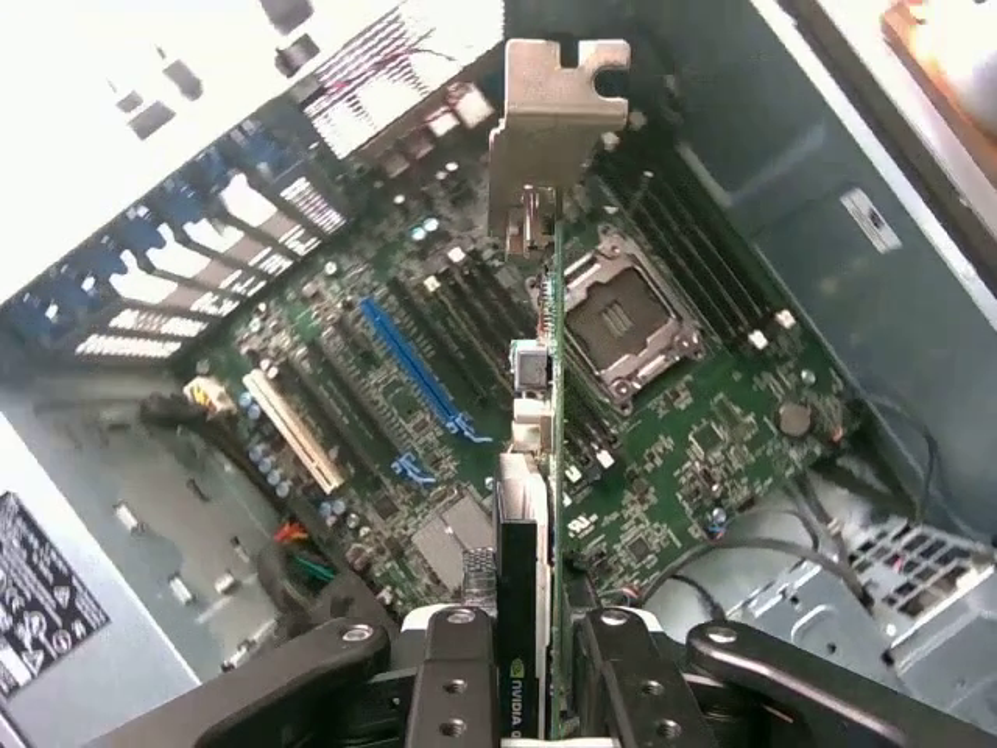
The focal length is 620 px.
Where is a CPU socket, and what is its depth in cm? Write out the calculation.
Pixel: (631, 328)
Opposite edges: (580, 260), (661, 371)
Span in pixels = sqrt((661 - 580)^2 + (371 - 260)^2) = 137 px
Physical span ≈ 8.3 cm
Distance from the camera = focal length * physical span / span in pixels = 620 * 8.3 / 137 = 37.6 cm
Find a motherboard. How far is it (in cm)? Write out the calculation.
Pixel: (368, 381)
Opposite edges: (311, 540), (729, 224)
Span in pixels = sqrt((729 - 311)^2 + (540 - 224)^2) = 524 px
Physical span ≈ 31.3 cm
Distance from the camera = focal length * physical span / span in pixels = 620 * 31.3 / 524 = 37.0 cm
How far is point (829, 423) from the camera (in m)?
0.375
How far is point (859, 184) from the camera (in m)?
0.257
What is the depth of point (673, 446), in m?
0.376
